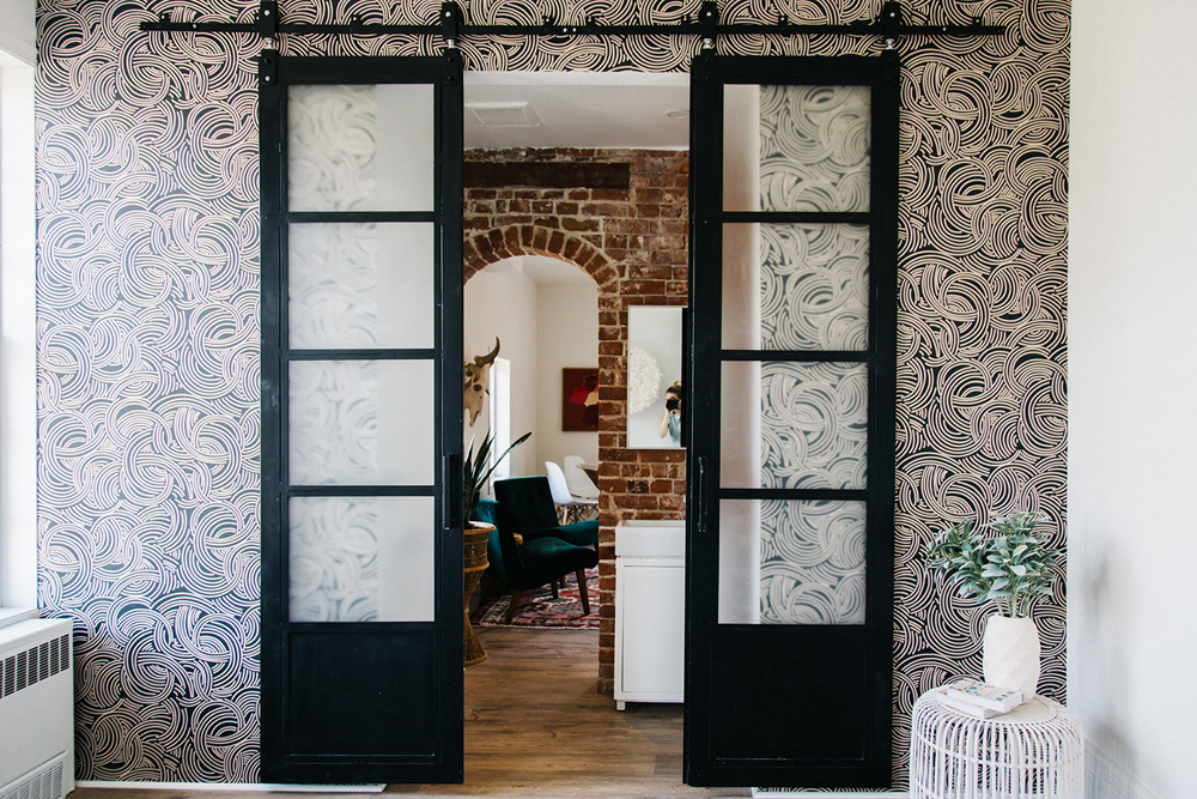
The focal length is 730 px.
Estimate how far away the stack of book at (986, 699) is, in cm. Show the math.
Opposite edges: (940, 690), (1013, 708)
Real size ≈ 21.3 cm
Apparent size = √((1013 - 940)² + (708 - 690)²) = 75 px
Distance from the camera = focal length · real size / apparent size = 730 · 21.3 / 75 = 207.3 cm
